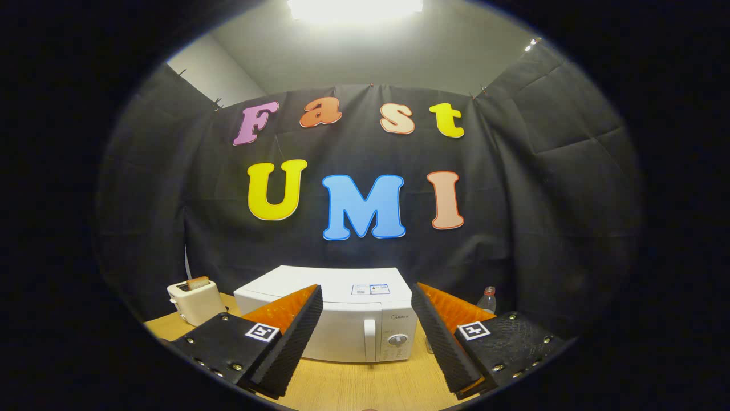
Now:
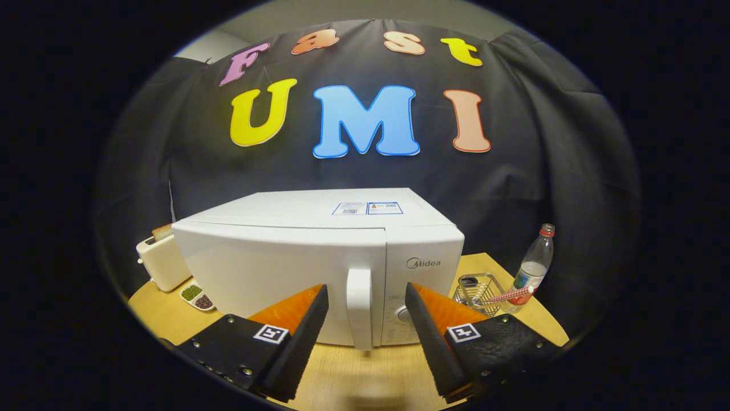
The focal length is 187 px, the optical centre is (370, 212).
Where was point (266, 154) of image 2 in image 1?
[282, 229]
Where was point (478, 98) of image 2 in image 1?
[455, 177]
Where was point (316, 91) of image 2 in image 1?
[324, 179]
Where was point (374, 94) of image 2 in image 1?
[371, 184]
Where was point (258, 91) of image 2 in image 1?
[272, 166]
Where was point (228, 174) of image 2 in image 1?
[248, 241]
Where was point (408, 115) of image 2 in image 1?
[397, 203]
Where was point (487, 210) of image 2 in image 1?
[461, 272]
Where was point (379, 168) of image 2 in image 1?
[374, 247]
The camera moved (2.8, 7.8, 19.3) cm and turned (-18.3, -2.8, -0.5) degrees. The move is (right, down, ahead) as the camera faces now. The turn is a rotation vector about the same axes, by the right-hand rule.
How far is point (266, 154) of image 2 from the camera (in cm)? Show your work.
Match in image 1: (282, 229)
Lens distortion: too large to triangulate
Depth ≈ 55.9 cm
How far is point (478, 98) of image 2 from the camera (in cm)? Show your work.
Match in image 1: (455, 177)
Lens distortion: too large to triangulate
Depth ≈ 48.9 cm
